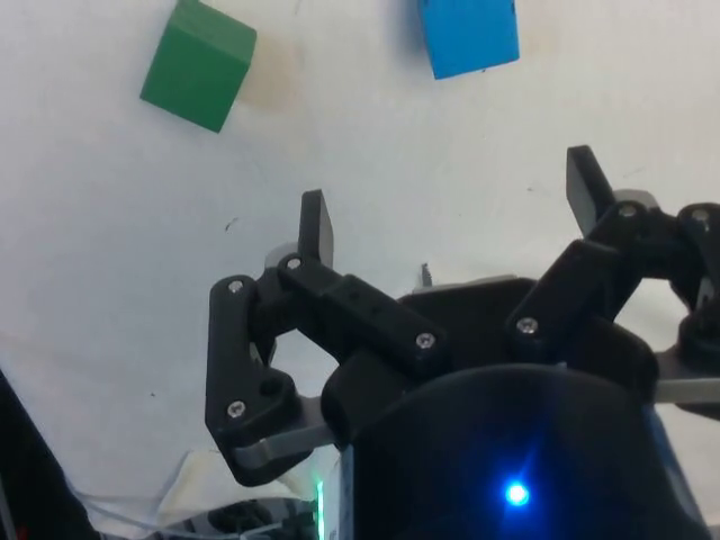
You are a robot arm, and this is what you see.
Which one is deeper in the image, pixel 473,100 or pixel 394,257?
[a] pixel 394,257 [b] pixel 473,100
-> [a] pixel 394,257
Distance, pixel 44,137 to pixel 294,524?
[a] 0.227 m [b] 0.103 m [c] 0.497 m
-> [c] 0.497 m
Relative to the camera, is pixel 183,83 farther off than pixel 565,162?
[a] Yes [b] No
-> [b] No
